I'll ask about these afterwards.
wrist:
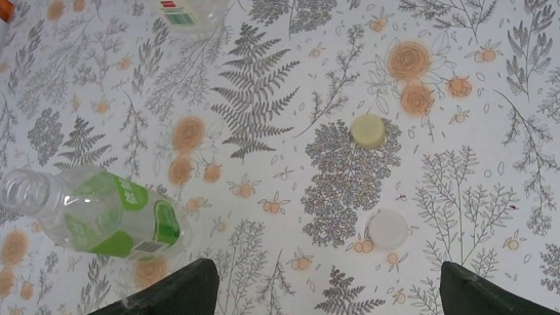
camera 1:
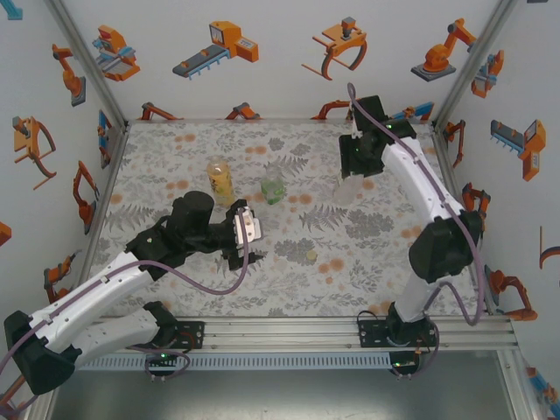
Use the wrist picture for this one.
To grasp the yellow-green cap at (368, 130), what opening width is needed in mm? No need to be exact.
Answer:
32 mm
